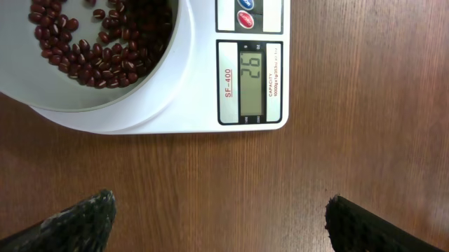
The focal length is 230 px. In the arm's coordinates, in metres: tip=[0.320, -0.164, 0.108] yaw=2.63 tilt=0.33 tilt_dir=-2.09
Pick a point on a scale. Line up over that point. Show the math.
Scale: pixel (214, 90)
Going straight down, the gripper lands at: (223, 147)
Error right in the image ~ -0.008 m
Error up in the image ~ 0.051 m
Image right, in the arm's axes = (cos(yaw), sin(yaw)) = (cos(2.63), sin(2.63)) = (-0.872, 0.490)
Image up, in the arm's axes = (-sin(yaw), cos(yaw)) = (-0.490, -0.872)
Move = error right * image right + error up * image up = -0.008 * (-0.872, 0.490) + 0.051 * (-0.490, -0.872) = (-0.018, -0.048) m
Goal = tip + move = (0.320, -0.164) + (-0.018, -0.048) = (0.302, -0.212) m
Length of the move = sqrt((-0.018)**2 + (-0.048)**2) = 0.051 m
Lined up to begin with (within 0.02 m)? 0.051 >= 0.02, so no
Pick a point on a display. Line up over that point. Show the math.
Display: pixel (251, 74)
Going straight down, the gripper lands at: (223, 147)
Error right in the image ~ 0.022 m
Error up in the image ~ 0.065 m
Image right, in the arm's axes = (cos(yaw), sin(yaw)) = (cos(2.63), sin(2.63)) = (-0.872, 0.490)
Image up, in the arm's axes = (-sin(yaw), cos(yaw)) = (-0.490, -0.872)
Move = error right * image right + error up * image up = 0.022 * (-0.872, 0.490) + 0.065 * (-0.490, -0.872) = (-0.051, -0.046) m
Goal = tip + move = (0.320, -0.164) + (-0.051, -0.046) = (0.269, -0.210) m
Length of the move = sqrt((-0.051)**2 + (-0.046)**2) = 0.069 m
Lined up to begin with (within 0.02 m)? 0.069 >= 0.02, so no
